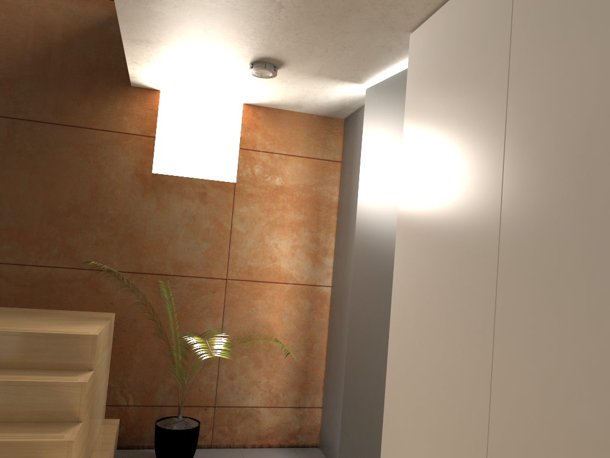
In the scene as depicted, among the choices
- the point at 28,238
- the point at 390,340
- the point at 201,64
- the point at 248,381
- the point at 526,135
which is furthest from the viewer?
the point at 248,381

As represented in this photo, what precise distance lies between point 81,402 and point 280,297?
5.82 feet

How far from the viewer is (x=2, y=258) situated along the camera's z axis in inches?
138

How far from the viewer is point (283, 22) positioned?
2561 millimetres

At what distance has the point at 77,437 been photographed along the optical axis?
2303 mm

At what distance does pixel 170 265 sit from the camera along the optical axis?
377 cm

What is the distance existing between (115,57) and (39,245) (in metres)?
1.40

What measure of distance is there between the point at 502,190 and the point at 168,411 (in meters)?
2.93

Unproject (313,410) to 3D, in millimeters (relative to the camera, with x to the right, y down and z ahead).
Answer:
(65, 1371, 3994)

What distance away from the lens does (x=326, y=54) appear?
2.91 meters

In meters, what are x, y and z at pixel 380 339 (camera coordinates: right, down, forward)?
(0.42, 0.60, 2.90)

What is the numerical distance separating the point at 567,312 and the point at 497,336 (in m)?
0.31

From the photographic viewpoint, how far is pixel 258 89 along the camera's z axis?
3.60m

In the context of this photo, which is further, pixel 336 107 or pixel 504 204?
pixel 336 107

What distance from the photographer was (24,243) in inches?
139

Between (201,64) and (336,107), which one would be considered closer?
(201,64)

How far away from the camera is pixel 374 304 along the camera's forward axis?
300cm

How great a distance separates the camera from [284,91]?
3.60 metres

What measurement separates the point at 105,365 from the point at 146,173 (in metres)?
1.33

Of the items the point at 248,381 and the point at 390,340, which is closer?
the point at 390,340

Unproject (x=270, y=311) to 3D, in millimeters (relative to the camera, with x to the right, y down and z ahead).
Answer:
(-255, 615, 3940)

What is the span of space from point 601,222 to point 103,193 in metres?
3.19

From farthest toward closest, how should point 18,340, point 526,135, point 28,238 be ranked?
point 28,238 > point 18,340 > point 526,135
